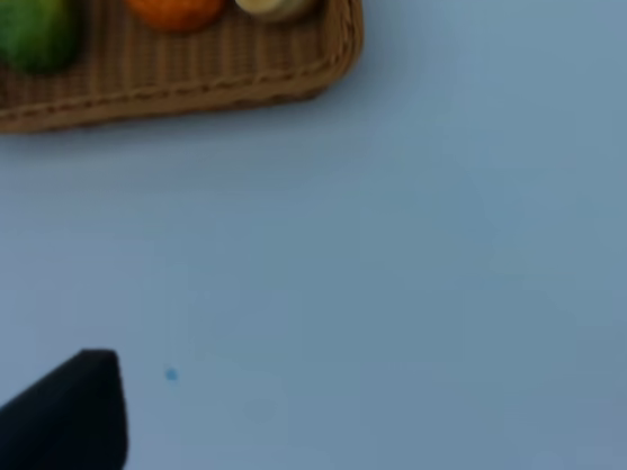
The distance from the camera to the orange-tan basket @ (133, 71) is 50.0cm.
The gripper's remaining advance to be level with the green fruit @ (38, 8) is 37.8cm.
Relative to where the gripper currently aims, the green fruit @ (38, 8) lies 21.8cm left and 2.0cm up.
